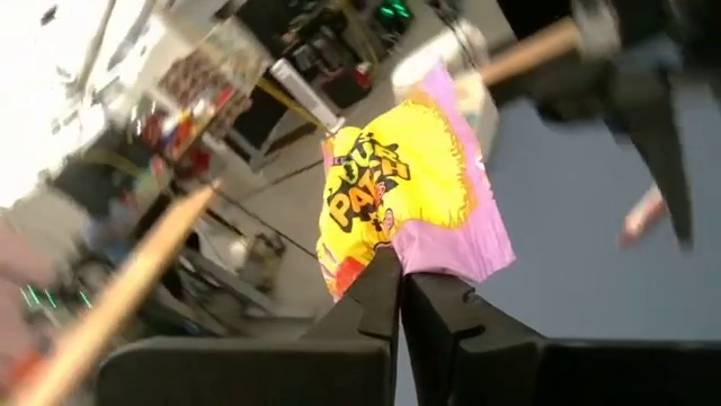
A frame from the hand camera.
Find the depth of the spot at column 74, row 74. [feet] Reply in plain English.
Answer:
11.6 feet, roughly.
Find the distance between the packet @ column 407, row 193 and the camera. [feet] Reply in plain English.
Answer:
That's 0.3 feet.
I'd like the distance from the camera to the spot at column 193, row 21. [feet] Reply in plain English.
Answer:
13.9 feet.
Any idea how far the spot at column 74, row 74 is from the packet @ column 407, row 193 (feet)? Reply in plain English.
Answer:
That's roughly 15.2 feet.
